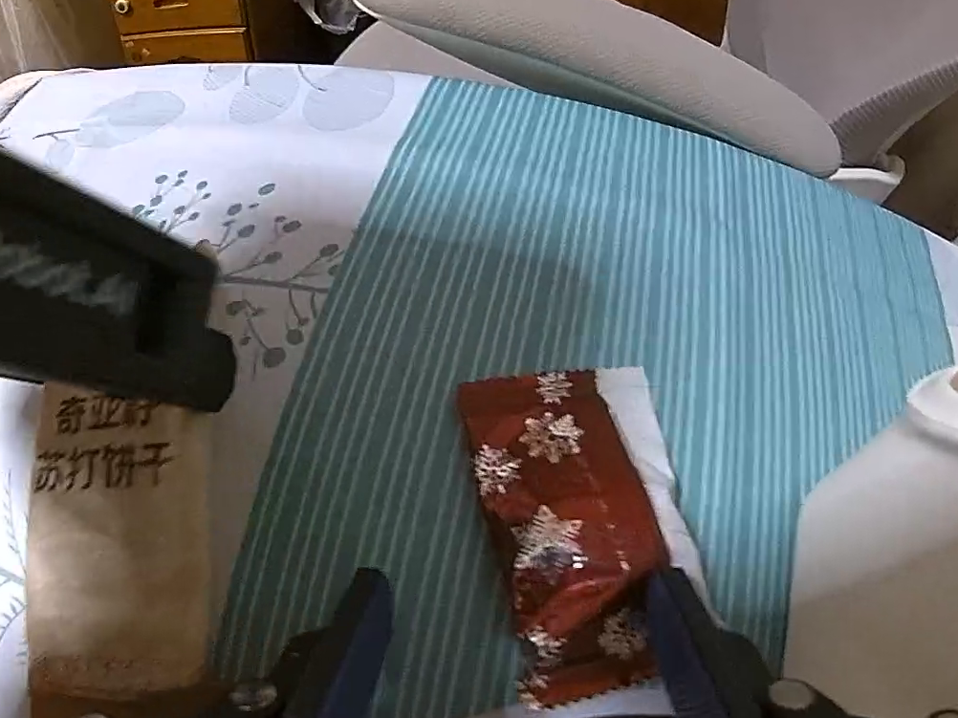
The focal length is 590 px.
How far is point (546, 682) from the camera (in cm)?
12.1
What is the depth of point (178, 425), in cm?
12.2
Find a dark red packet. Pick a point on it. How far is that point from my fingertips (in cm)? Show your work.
Where the fingertips would meet: pixel (524, 588), depth ≈ 12.9 cm
Dark red packet: pixel (567, 510), depth ≈ 13.5 cm
Forward = object depth - fingertip depth = 13.5 - 12.9 = 0.6 cm
Right of the fingertips ≈ 1.0 cm
Down from the fingertips ≈ -1.7 cm
Distance = √(forward² + right² + down²) = √(0.6² + 1.0² + (-1.7)²) = 2.1 cm
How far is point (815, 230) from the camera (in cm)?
20.2
